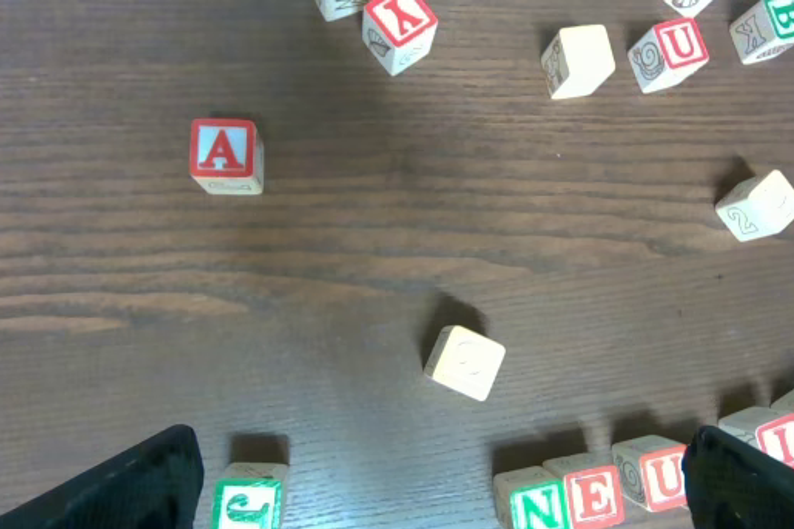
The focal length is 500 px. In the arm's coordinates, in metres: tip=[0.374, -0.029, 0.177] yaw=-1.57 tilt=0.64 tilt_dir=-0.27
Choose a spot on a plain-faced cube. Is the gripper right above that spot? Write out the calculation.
Plain-faced cube: at (762, 205)
Spot straight below the gripper: (370, 390)
Error right in the picture ≈ 0.227 m
Error up in the picture ≈ 0.109 m
Picture right, in the arm's axes = (cos(yaw), sin(yaw)) = (cos(-1.57), sin(-1.57)) = (0.001, -1.000)
Picture up, in the arm's axes = (-sin(yaw), cos(yaw)) = (1.000, 0.001)
Move = error right × picture right + error up × picture up = 0.227 × (0.001, -1.000) + 0.109 × (1.000, 0.001) = (0.109, -0.227) m
Goal = tip + move = (0.374, -0.029) + (0.109, -0.227) = (0.483, -0.256) m
Length of the move = √(0.109² + (-0.227)²) = 0.252 m
Lined up (within 0.02 m)? 0.252 ≥ 0.02, so no
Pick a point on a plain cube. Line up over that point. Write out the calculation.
Plain cube: at (577, 60)
Spot straight below the gripper: (370, 390)
Error right in the picture ≈ 0.110 m
Error up in the picture ≈ 0.188 m
Picture right, in the arm's axes = (cos(yaw), sin(yaw)) = (cos(-1.57), sin(-1.57)) = (0.001, -1.000)
Picture up, in the arm's axes = (-sin(yaw), cos(yaw)) = (1.000, 0.001)
Move = error right × picture right + error up × picture up = 0.110 × (0.001, -1.000) + 0.188 × (1.000, 0.001) = (0.188, -0.110) m
Goal = tip + move = (0.374, -0.029) + (0.188, -0.110) = (0.562, -0.139) m
Length of the move = √(0.188² + (-0.110)²) = 0.218 m
Lined up already (within 0.02 m)? 0.218 ≥ 0.02, so no
